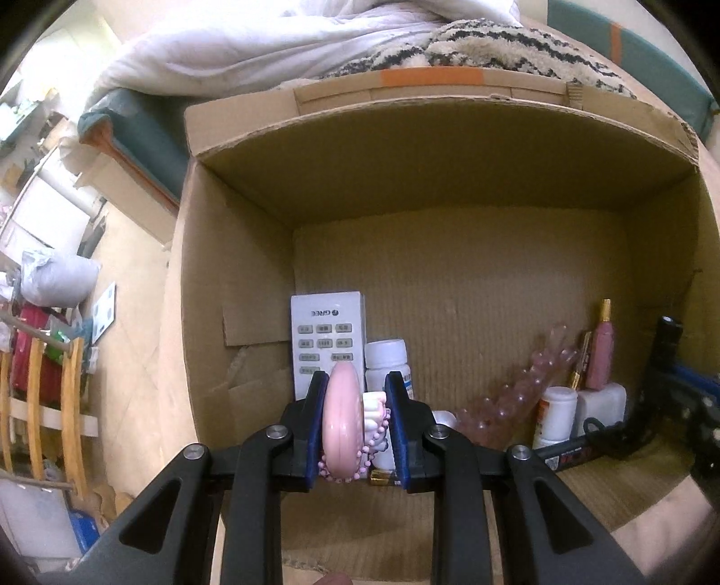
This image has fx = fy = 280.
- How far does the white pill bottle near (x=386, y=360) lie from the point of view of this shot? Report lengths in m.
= 0.155
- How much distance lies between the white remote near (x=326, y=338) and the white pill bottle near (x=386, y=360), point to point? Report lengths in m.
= 0.038
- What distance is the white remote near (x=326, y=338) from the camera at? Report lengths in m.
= 0.164
